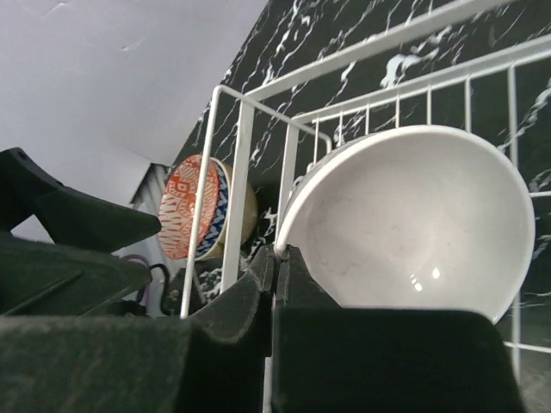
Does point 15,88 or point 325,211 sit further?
point 15,88

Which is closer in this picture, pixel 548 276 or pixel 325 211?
pixel 325 211

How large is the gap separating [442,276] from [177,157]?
510 millimetres

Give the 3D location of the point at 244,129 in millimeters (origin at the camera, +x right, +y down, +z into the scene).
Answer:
(-25, -63, 310)

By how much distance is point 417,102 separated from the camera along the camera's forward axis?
12.42 inches

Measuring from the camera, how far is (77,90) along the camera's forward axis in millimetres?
531

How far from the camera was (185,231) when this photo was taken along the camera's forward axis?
0.418 meters

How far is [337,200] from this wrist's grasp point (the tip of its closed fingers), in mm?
45

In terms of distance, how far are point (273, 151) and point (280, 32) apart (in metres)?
0.160

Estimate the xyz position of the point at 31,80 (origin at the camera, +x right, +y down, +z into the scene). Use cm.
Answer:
(-31.5, -16.3, 50.0)

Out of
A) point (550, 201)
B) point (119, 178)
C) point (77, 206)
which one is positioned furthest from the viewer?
point (119, 178)

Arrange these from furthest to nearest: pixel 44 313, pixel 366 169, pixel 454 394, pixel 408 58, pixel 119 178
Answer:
pixel 119 178, pixel 408 58, pixel 44 313, pixel 366 169, pixel 454 394

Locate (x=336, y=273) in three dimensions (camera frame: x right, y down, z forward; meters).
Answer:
(0.031, 0.034, 0.187)

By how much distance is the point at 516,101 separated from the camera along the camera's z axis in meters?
0.257

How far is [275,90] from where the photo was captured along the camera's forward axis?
30.0 cm

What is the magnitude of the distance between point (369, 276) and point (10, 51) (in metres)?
0.513

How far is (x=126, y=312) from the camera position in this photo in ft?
1.423

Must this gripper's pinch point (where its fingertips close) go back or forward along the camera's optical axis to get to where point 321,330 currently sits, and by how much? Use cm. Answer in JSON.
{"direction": "back", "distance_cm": 11.7}

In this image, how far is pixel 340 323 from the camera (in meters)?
0.033

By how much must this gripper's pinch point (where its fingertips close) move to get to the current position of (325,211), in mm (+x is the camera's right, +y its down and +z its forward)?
(22, -17, 28)

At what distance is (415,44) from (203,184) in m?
0.225

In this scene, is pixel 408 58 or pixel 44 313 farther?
pixel 408 58

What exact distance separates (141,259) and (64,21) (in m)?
0.354

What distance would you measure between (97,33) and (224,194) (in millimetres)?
294

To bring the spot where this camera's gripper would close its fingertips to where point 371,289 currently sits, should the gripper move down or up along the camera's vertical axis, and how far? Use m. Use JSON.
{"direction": "down", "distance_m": 0.023}

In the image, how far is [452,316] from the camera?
33 millimetres

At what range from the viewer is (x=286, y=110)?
0.441 metres
